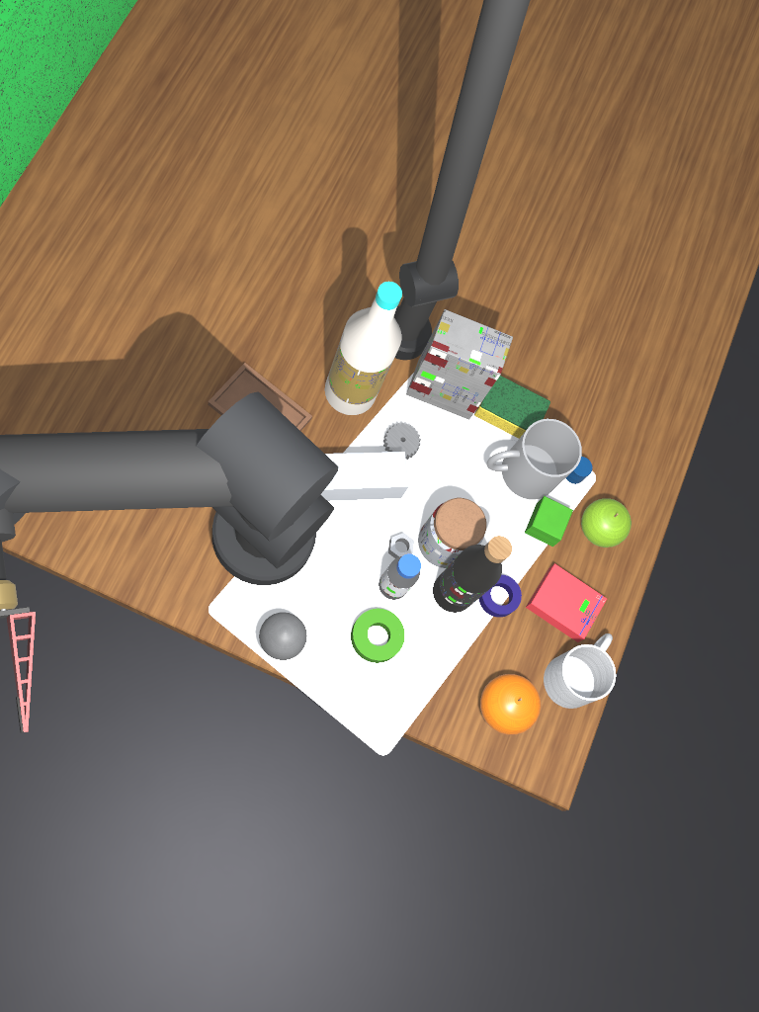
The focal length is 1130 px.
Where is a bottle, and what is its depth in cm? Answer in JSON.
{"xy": [399, 576], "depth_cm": 148.3}
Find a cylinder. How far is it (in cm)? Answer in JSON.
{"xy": [580, 471], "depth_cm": 164.2}
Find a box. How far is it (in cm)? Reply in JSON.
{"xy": [459, 365], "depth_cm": 153.3}
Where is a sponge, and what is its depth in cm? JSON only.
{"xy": [512, 407], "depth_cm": 164.7}
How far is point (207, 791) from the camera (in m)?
2.30
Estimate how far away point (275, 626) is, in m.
1.47
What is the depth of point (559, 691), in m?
1.52
